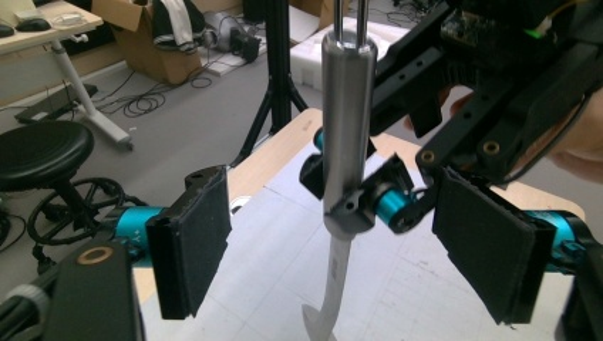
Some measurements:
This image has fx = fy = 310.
Next: the handle at (349, 107) or point (383, 247), which is closer to the camera?
the handle at (349, 107)

How far is point (524, 76) from me, looking through this camera? Report lengths in centimetres.
~11.9 cm

How do point (113, 34) and point (177, 104) compare, which is closer to the camera?
point (177, 104)

How much is the distance from point (40, 176) to the handle at (349, 107)? Report lengths in centimetres.
~109.5 cm

In this image, which is closer: point (514, 193) or point (40, 176)?
point (514, 193)

